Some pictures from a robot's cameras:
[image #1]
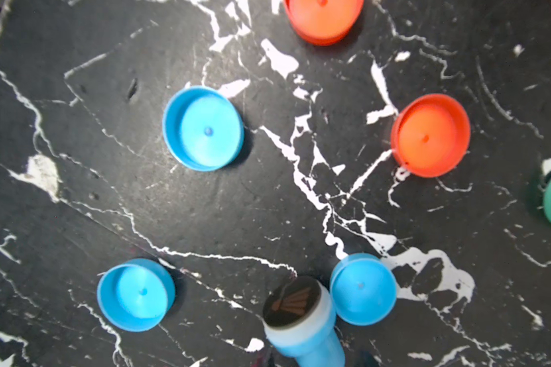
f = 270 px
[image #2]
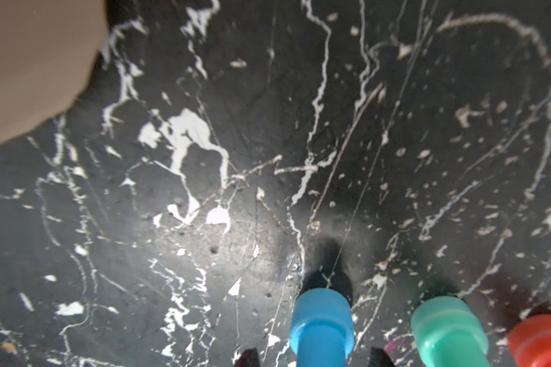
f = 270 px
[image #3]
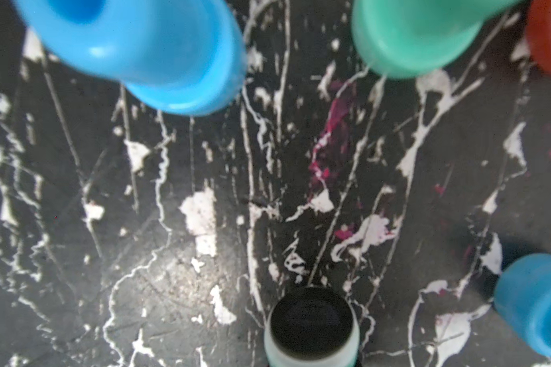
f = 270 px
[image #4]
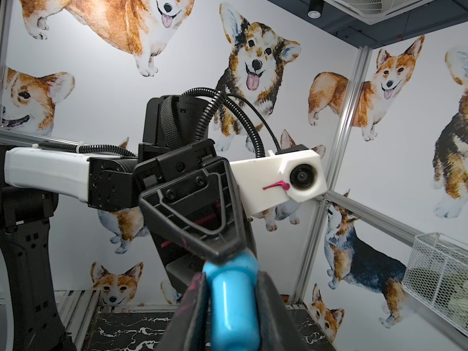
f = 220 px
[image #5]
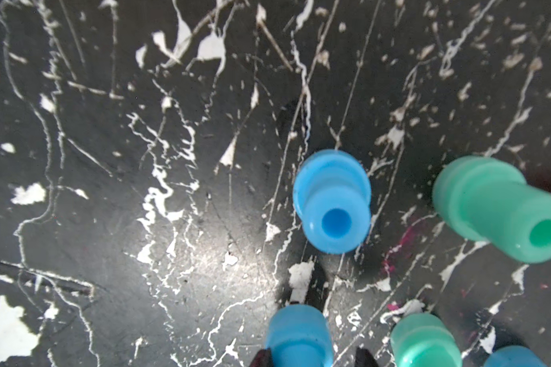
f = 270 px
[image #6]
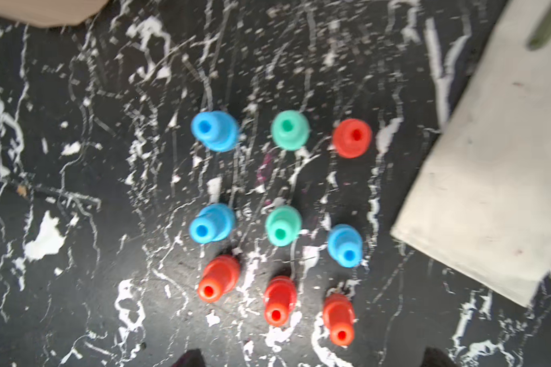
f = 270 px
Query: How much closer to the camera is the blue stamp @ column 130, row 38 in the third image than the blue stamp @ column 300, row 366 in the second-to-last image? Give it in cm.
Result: 5
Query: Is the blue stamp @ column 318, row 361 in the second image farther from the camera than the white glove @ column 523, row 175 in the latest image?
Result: No.
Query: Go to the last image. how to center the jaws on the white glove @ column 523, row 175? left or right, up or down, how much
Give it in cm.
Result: 16 right, 2 up
